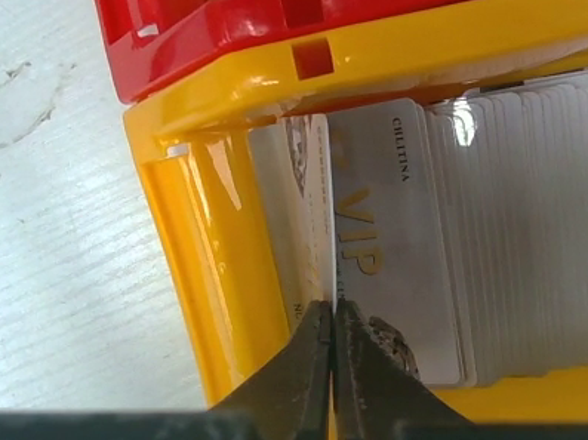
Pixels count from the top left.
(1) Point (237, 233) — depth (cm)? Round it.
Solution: 16 cm
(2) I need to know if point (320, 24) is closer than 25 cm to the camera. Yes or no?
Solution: Yes
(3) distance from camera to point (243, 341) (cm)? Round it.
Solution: 16 cm
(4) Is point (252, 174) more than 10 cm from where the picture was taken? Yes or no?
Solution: Yes
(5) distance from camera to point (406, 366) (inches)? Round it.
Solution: 7 in
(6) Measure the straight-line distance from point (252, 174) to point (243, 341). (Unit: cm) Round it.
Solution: 5 cm
